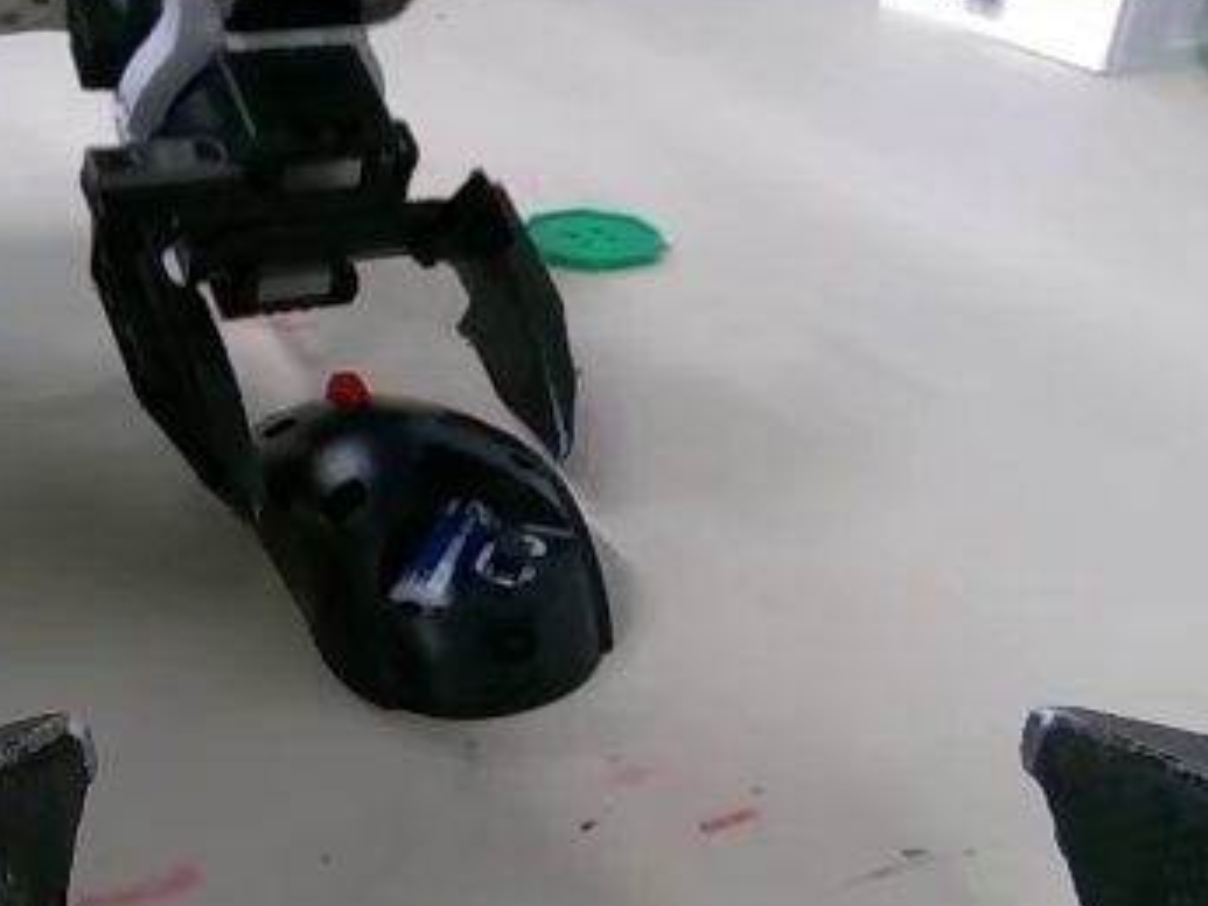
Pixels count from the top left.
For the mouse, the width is 6 cm.
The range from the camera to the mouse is 27 cm.
